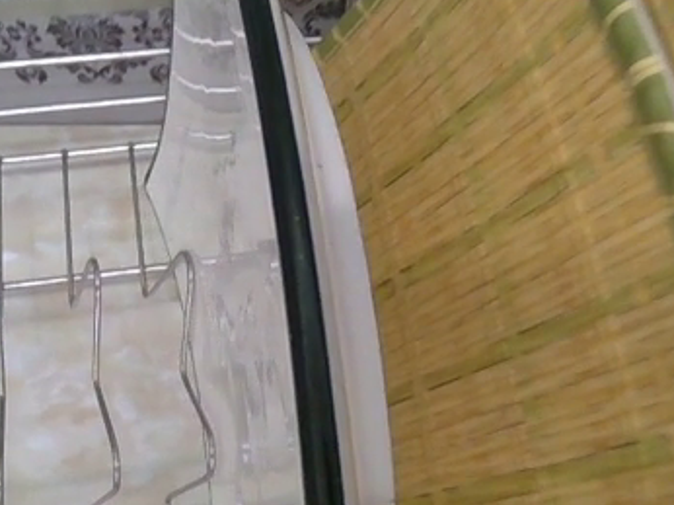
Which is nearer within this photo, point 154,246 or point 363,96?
point 363,96

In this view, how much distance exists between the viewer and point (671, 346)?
0.161 meters

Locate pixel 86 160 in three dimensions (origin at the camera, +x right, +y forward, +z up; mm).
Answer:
(-123, 378, 45)

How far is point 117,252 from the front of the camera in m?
0.364

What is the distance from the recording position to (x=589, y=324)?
0.182 meters

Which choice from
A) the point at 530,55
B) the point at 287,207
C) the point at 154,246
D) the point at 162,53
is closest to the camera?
the point at 287,207

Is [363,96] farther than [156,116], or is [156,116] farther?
[156,116]

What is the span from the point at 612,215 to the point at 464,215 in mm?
52

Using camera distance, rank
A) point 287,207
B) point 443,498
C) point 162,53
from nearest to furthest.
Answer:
point 287,207 < point 443,498 < point 162,53

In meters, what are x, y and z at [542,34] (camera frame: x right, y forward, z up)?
(0.052, 0.195, 0.056)

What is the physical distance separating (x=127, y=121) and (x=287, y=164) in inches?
12.82

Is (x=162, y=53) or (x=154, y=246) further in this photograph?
(x=154, y=246)

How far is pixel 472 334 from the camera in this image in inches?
8.53

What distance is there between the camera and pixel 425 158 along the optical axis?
0.237m

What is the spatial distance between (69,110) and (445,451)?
0.825 feet

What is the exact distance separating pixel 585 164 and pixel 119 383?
238 mm

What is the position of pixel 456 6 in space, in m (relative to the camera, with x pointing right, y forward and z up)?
(0.035, 0.223, 0.071)

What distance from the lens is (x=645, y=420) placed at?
0.542 feet

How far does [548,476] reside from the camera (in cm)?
18.9

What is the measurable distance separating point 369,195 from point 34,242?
0.604 feet

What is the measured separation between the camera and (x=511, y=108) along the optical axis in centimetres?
20.6

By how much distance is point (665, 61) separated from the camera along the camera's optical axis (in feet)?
0.551

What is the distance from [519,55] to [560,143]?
0.028 m
